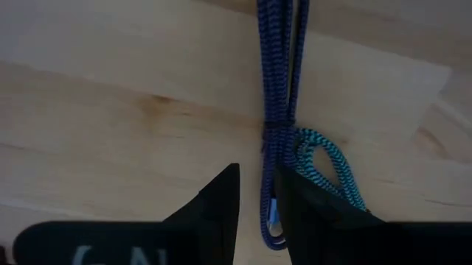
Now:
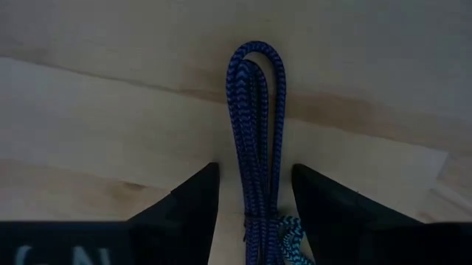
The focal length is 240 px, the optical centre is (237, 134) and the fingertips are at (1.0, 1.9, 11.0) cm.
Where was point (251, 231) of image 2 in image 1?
[269, 142]
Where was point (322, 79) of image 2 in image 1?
out of view
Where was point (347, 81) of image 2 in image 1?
out of view
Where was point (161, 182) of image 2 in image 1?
[190, 95]
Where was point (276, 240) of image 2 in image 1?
[291, 151]
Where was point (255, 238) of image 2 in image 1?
[273, 149]
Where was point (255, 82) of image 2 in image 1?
out of view
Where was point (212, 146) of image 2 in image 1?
[236, 59]
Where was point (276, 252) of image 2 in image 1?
[291, 161]
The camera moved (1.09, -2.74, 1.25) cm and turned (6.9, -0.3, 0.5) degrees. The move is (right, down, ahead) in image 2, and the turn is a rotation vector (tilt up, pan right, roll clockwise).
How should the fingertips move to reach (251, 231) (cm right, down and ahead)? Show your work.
Match in image 1: (269, 142)
Lens distortion: small
Without the rotation = (269, 142) rotated by (-6.9, 0.3, -0.5) degrees = (271, 171)
Shift in y = 171 - 231 = -60 px
Pixels from centre = 171 - 134 = 37 px
Depth = (focal length * move down - pixels from centre * move ahead) / shift = (240 * (-2.74) - 37 * 1.25) / (-60) = (-657.6 - 46.25) / (-60) = -703.85 / (-60) = 11.7 cm
Right of the camera = (x - centre x) * depth / focal length = (251 - 237) * 11.7 / 240 = 0.7 cm
Down from the camera = (y - centre y) * depth / focal length = (231 - 134) * 11.7 / 240 = 4.7 cm
Offset = (right, down, depth) - fingertips = (0.7, 4.7, 11.7) - (1.0, 1.9, 11.0) = (-0.3, 2.8, 0.7) cm
Would closing now pinch that exact spot? no
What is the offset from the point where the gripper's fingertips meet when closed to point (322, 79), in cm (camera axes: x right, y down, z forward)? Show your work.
Match in image 1: out of view, so can't triangulate
Depth by eye: about 9.6 cm
Right of the camera = (x - centre x) * depth / focal length = (322 - 237) * 9.6 / 240 = 3.4 cm
Down from the camera = (y - centre y) * depth / focal length = (79 - 134) * 9.6 / 240 = -2.2 cm
Offset = (right, down, depth) - fingertips = (3.4, -2.2, 9.6) - (1.0, 1.9, 11.0) = (2.4, -4.1, -1.4) cm
Would closing now pinch that exact spot? no
